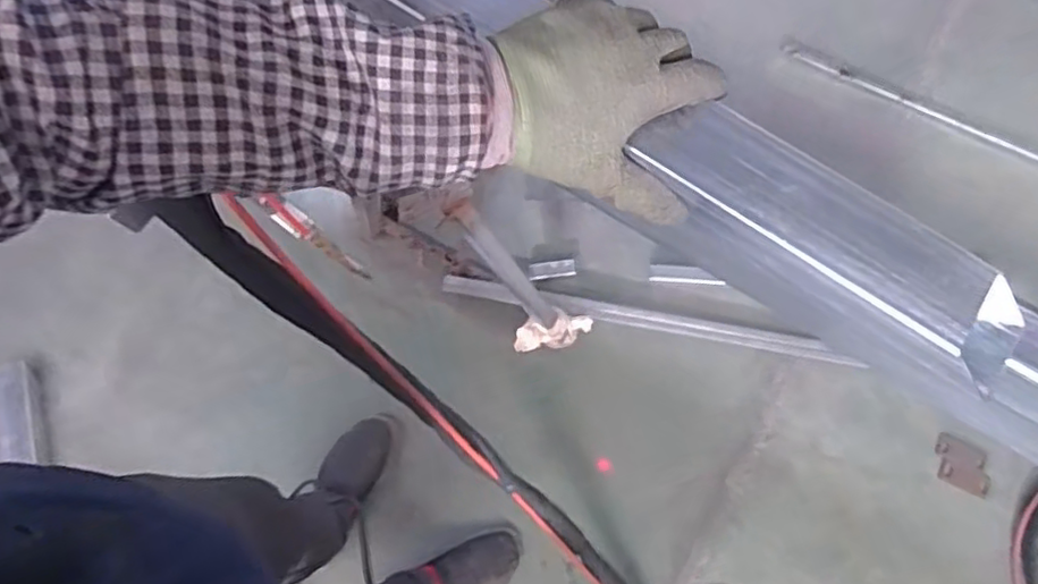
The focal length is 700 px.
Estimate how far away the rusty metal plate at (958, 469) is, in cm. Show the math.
Endpoints: (935, 452), (989, 476)
Physical span ≈ 10.8 cm
Apparent span = √((989 - 935)² + (476 - 452)²) = 59 px
Depth = focal length × physical span / apparent span = 700 × 10.8 / 59 = 128.1 cm
